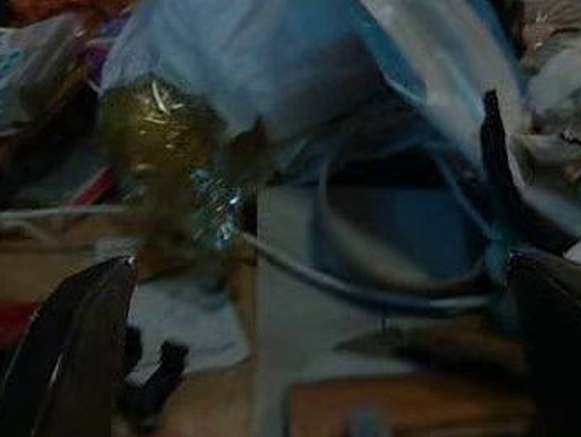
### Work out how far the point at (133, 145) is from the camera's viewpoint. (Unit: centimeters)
27.3

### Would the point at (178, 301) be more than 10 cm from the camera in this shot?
yes

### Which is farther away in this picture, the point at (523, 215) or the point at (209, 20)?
point at (209, 20)

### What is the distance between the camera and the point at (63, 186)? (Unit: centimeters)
32.4

